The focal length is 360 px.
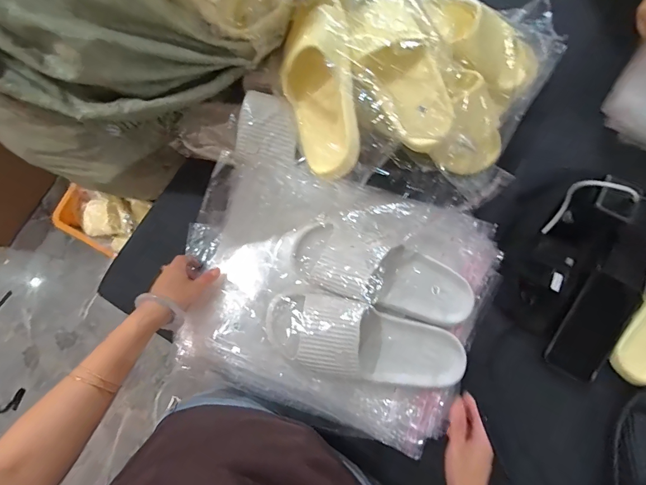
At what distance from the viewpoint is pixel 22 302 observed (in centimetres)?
140.2

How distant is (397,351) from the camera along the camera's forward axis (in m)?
0.53

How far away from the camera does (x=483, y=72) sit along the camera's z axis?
1.718 ft

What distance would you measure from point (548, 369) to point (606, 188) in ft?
0.89

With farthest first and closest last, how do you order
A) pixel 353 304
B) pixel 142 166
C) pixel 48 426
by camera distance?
pixel 142 166, pixel 353 304, pixel 48 426

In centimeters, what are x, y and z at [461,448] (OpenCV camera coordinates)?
(17.5, 26.0, 46.1)

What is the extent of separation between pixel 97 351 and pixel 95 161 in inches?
16.65

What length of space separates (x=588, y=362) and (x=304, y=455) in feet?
1.45

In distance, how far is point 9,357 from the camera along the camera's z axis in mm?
1371

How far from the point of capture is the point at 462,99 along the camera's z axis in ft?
1.63

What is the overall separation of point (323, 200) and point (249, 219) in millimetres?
117

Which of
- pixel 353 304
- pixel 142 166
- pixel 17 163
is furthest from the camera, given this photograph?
pixel 17 163

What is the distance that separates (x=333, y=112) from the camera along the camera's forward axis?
0.46 meters

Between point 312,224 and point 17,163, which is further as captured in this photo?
point 17,163

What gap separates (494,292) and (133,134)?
2.117 feet

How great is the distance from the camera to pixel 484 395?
551 mm

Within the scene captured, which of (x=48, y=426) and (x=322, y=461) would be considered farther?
(x=322, y=461)

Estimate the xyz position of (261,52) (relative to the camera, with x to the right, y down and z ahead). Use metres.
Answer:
(-0.086, -0.265, 0.509)

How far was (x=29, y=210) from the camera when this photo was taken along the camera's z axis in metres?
1.46

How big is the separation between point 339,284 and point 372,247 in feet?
0.23

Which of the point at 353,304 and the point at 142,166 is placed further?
the point at 142,166

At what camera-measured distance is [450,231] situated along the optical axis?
55.3cm

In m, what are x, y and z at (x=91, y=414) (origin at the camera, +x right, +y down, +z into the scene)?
(-0.246, 0.184, 0.389)
